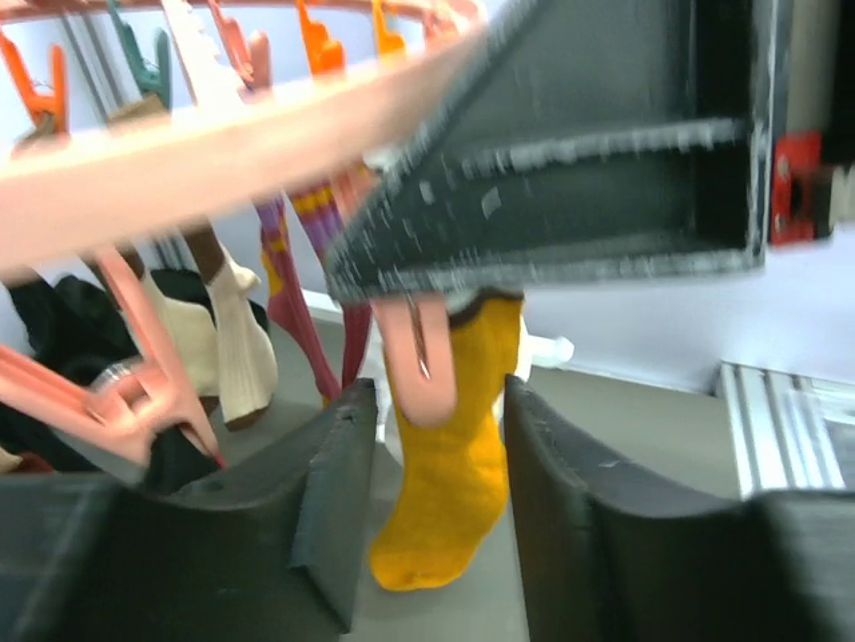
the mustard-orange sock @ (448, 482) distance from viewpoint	32.4 centimetres
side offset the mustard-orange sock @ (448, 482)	right by 0.7 centimetres
